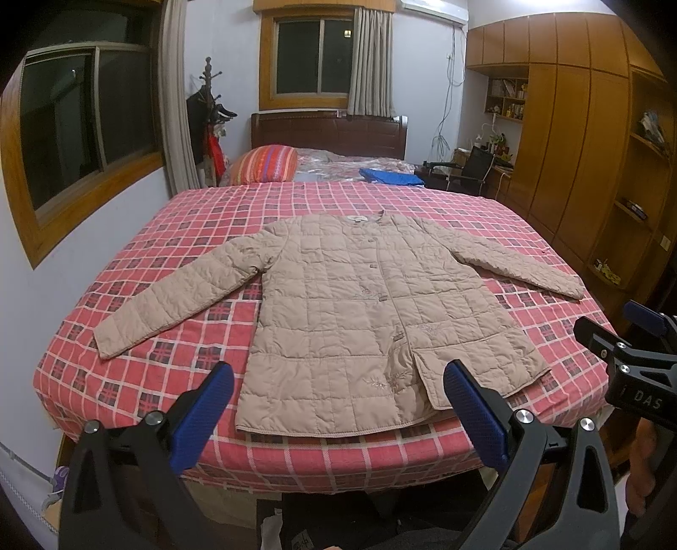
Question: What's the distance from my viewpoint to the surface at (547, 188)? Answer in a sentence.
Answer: The distance from the camera to the surface at (547, 188) is 1.4 meters.

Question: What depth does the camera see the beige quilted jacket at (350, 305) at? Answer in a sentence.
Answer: The z-distance from the camera to the beige quilted jacket at (350, 305) is 0.4 meters.

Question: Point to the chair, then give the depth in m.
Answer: (465, 169), 2.3 meters

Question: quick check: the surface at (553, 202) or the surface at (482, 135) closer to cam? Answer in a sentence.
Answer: Of the two, the surface at (553, 202) and the surface at (482, 135), the one nearest the camera is the surface at (553, 202).

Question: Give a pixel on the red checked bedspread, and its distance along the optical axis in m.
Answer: (169, 372), 0.3 meters

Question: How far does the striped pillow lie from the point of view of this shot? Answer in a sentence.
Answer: The photo places the striped pillow at a depth of 1.6 meters.

